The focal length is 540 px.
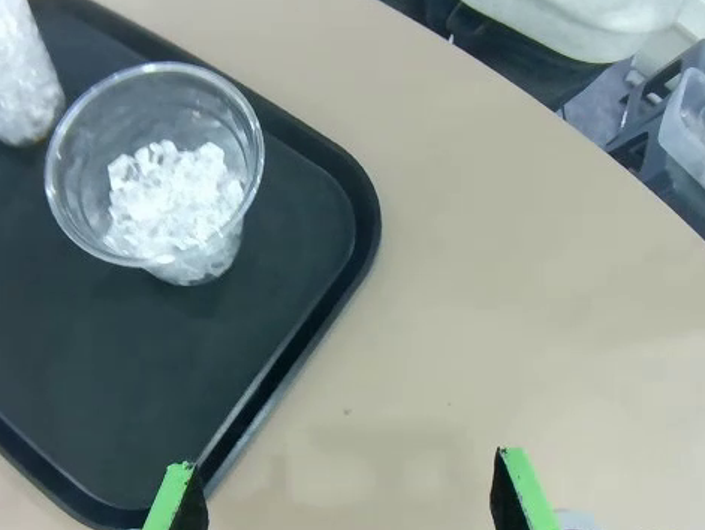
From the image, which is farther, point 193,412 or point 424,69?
point 424,69

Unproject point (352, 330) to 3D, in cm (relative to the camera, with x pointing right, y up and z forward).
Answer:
(0.0, -3.7, 30.6)

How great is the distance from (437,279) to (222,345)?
0.133 m

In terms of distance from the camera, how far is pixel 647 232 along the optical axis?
35.9cm

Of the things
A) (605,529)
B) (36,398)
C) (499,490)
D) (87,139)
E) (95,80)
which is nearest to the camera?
(499,490)

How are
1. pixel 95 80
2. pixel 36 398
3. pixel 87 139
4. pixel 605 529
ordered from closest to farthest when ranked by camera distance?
pixel 87 139 → pixel 36 398 → pixel 605 529 → pixel 95 80

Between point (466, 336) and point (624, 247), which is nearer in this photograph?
point (466, 336)

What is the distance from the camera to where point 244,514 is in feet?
0.889

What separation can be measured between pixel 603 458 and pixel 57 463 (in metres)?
0.336

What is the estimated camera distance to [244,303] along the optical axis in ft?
0.986

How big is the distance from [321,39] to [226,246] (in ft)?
0.618

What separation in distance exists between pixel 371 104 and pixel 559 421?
23.7 centimetres

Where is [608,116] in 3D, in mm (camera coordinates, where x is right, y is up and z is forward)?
(818, 480, 1542)

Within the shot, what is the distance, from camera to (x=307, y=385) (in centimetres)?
29.5

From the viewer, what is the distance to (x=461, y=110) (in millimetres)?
359

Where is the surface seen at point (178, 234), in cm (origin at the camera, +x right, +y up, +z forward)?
(-7.7, 1.4, 23.1)

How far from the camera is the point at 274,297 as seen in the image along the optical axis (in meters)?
0.304

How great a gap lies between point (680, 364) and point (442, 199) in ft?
0.690

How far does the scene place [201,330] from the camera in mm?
293

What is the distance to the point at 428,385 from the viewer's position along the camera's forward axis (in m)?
0.304

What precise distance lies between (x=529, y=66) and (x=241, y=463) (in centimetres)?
49.0

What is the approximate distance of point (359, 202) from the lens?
321 millimetres

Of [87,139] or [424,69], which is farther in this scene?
[424,69]
